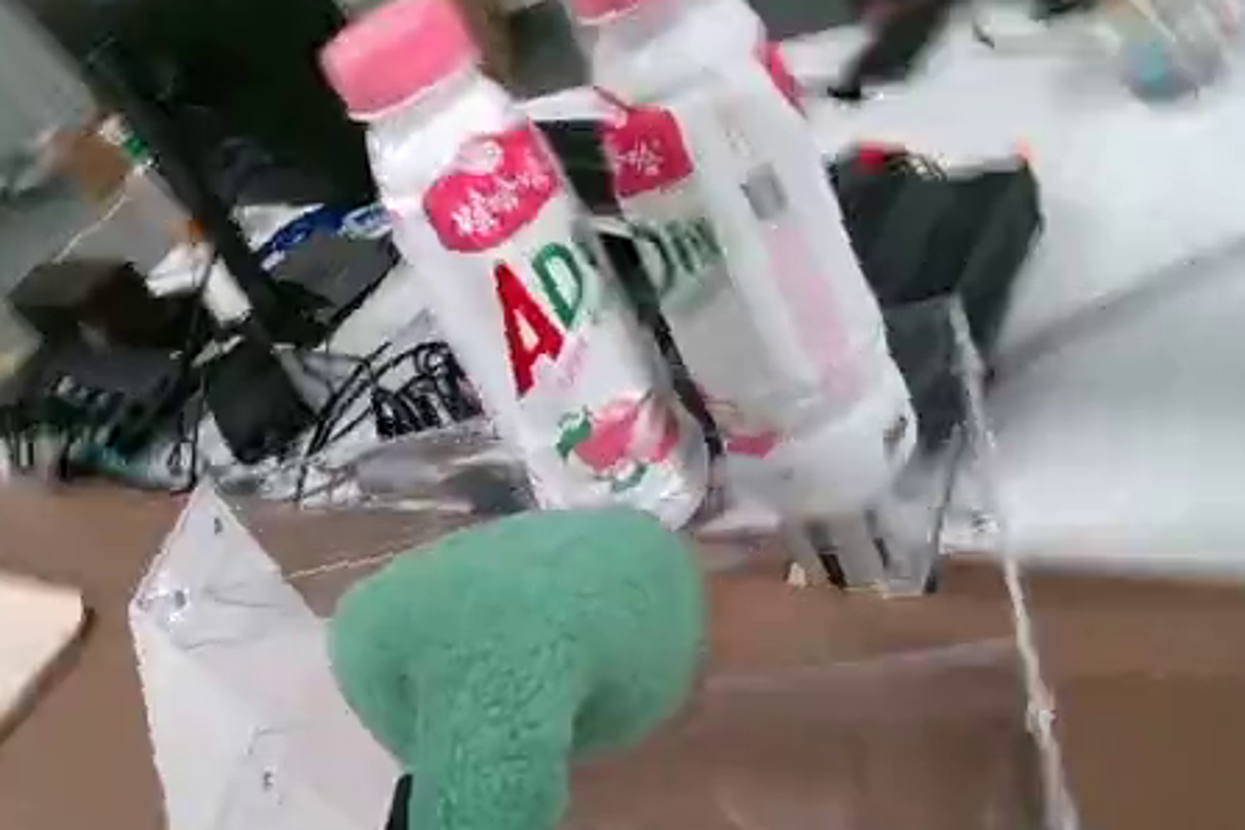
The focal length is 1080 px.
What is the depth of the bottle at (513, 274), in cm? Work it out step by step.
Physical size ~ 5.4 cm
Opposite edges: (437, 316), (592, 233)
Size in pixels = sqrt((592 - 437)**2 + (316 - 233)**2) = 176 px
Depth = focal length * physical size / size in pixels = 1080 * 5.4 / 176 = 33.1 cm
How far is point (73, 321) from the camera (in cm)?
122.4
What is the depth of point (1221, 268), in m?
0.646
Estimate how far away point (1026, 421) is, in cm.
62.7
